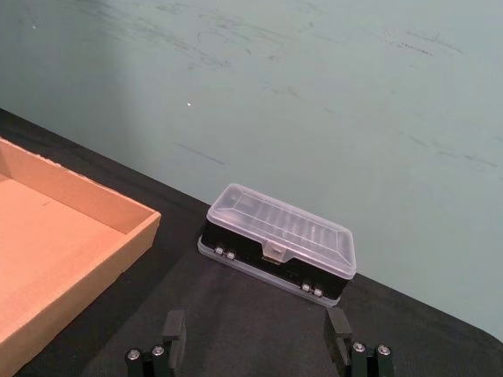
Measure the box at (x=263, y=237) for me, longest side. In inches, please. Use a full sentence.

At its longest, the box at (x=263, y=237) measures roughly 5.9 inches.

